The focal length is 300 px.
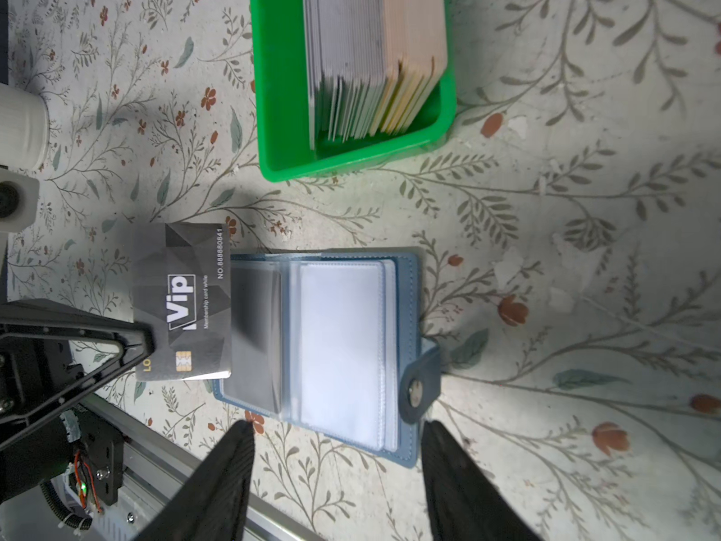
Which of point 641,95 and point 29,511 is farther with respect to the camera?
point 29,511

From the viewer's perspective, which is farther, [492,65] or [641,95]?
[492,65]

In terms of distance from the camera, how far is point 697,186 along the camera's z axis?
0.386 feet

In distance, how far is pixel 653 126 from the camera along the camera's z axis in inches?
4.79

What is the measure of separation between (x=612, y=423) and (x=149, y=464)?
35.2 centimetres

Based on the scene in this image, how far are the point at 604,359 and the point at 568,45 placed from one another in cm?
12.2

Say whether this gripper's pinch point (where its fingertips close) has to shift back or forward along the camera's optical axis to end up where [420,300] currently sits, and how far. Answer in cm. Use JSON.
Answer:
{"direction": "forward", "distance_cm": 6.3}

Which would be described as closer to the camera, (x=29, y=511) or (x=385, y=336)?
(x=385, y=336)

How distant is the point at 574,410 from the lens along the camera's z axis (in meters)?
0.14

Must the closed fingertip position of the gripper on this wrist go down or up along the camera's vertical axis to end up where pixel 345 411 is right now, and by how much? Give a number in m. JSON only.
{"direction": "down", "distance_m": 0.026}

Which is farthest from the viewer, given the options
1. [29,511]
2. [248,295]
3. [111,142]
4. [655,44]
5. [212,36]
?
[29,511]

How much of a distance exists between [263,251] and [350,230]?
0.225 feet

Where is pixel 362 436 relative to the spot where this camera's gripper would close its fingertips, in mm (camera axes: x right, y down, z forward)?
(9, 36, 73)

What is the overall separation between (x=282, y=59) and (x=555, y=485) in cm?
23.1

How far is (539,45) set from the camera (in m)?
0.14

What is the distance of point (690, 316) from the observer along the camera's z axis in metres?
0.12

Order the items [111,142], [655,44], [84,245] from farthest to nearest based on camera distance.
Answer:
1. [84,245]
2. [111,142]
3. [655,44]

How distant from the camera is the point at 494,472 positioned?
0.489ft

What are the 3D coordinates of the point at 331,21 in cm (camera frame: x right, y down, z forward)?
(-1.2, -9.7, 12.3)

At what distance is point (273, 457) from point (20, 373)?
0.15m

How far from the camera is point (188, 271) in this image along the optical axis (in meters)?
0.17

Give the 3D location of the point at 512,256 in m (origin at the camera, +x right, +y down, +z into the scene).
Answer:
(0.068, -0.006, 0.143)

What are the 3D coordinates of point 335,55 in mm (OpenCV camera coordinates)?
(-11, -83, 123)

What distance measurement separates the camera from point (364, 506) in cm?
17.9

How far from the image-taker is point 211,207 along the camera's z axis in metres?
0.23

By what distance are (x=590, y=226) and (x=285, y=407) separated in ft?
0.60

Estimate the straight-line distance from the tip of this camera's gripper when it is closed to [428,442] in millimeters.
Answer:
29
